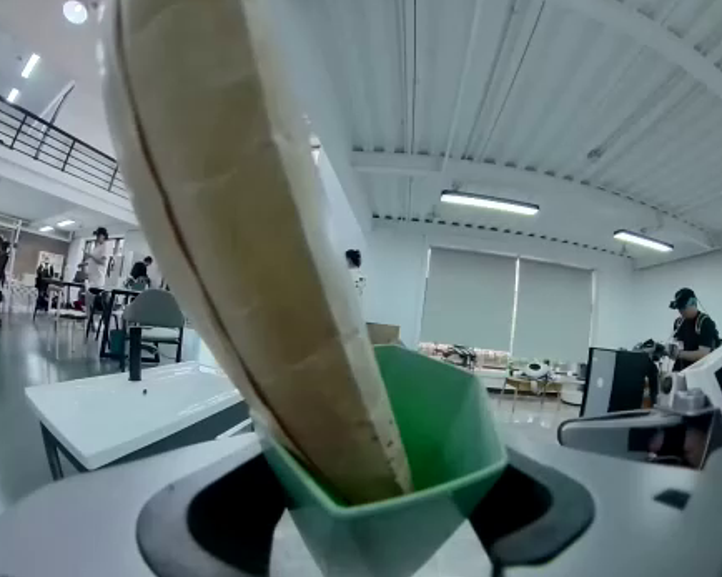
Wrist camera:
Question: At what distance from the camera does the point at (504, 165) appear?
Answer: 240.6 centimetres, roughly.

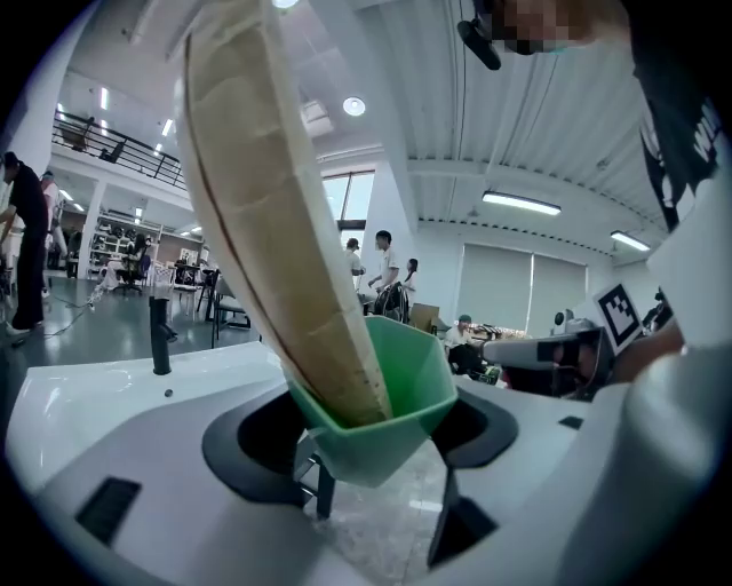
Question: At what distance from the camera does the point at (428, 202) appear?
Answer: 293.2 centimetres, roughly.

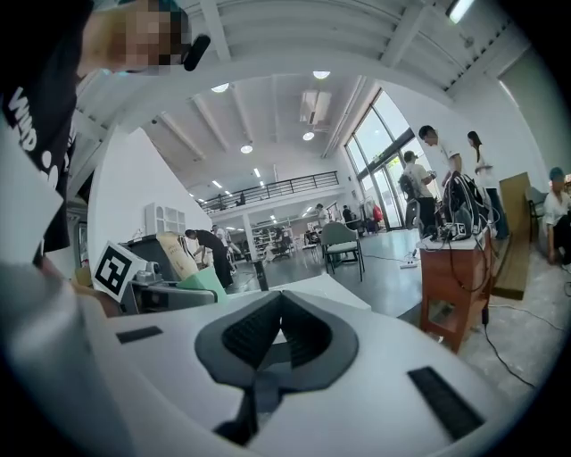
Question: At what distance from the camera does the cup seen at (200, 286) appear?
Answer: 16.1 centimetres, roughly.

